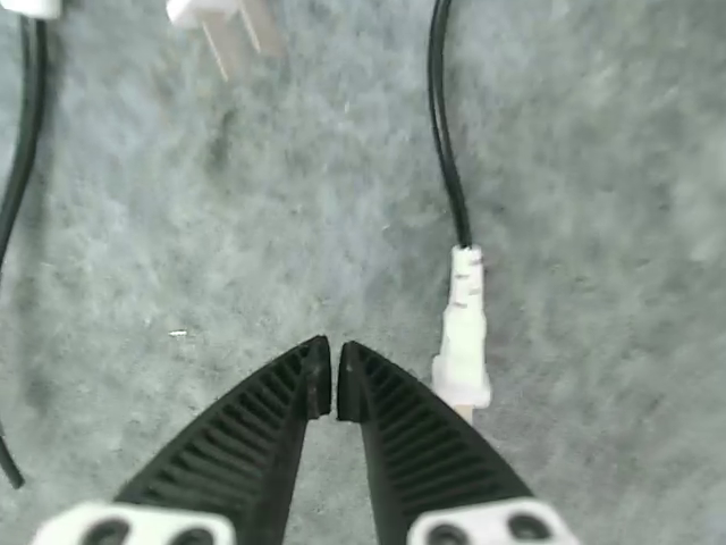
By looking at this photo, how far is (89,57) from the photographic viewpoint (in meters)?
0.120

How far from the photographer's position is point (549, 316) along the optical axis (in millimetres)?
146

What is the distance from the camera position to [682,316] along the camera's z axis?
0.147 meters

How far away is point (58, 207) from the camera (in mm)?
132

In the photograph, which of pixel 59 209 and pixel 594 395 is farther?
pixel 594 395

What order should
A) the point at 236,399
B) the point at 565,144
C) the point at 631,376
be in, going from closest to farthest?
the point at 236,399
the point at 565,144
the point at 631,376

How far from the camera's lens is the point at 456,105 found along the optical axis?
0.126 metres

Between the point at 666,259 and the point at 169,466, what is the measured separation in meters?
0.132

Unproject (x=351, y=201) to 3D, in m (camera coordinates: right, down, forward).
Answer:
(-0.006, -0.019, 0.134)

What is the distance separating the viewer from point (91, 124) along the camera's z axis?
0.411ft

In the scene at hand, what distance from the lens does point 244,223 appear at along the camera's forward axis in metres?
0.135

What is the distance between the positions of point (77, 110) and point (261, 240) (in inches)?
2.09

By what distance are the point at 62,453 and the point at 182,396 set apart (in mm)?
44

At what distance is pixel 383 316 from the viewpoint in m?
0.146

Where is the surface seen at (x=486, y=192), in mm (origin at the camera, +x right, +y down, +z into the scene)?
(29, -21, 133)

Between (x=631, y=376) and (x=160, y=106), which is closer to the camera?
(x=160, y=106)

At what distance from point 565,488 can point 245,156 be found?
0.144 metres
